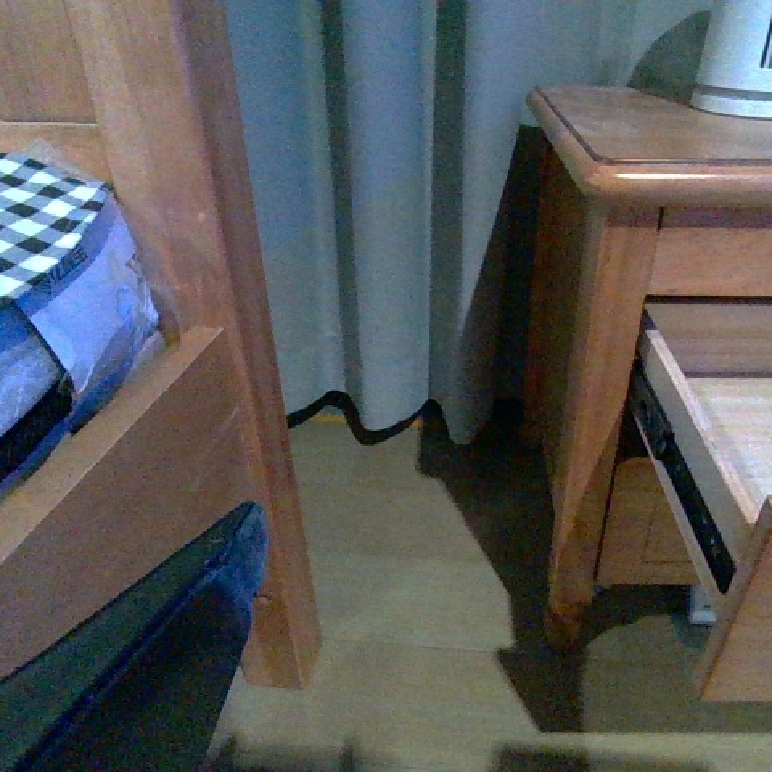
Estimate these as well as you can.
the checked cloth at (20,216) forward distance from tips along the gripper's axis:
24.6 cm
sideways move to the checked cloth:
Left by 23.1 cm
